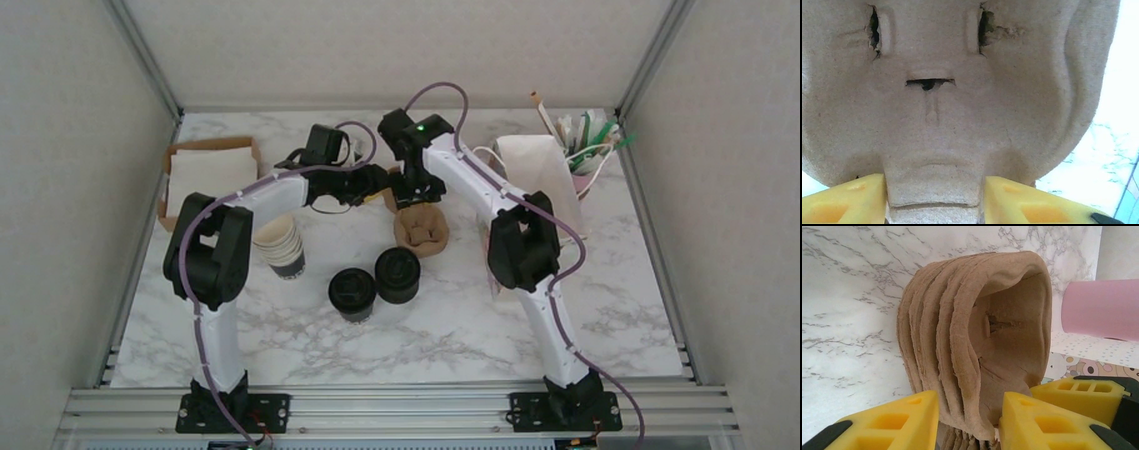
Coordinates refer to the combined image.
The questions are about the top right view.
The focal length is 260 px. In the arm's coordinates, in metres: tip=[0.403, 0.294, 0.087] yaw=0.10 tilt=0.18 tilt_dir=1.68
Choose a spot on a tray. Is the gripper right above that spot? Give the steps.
Tray: pixel (927, 48)
Where the gripper would land: (934, 187)
Offset right in the image ≈ -0.004 m
Offset up in the image ≈ 0.048 m
Image right, in the arm's axes = (cos(yaw), sin(yaw)) = (cos(0.10), sin(0.10)) = (0.995, 0.100)
Image up, in the arm's axes = (-sin(yaw), cos(yaw)) = (-0.100, 0.995)
Move = offset right × image right + offset up × image up = -0.004 × (0.995, 0.100) + 0.048 × (-0.100, 0.995) = (-0.009, 0.047) m
Target = tip + move = (0.403, 0.294) + (-0.009, 0.047) = (0.394, 0.341) m
Distance to move = √((-0.009)² + 0.047²) = 0.048 m
Lined up (within 0.02 m)? 0.048 ≥ 0.02, so no
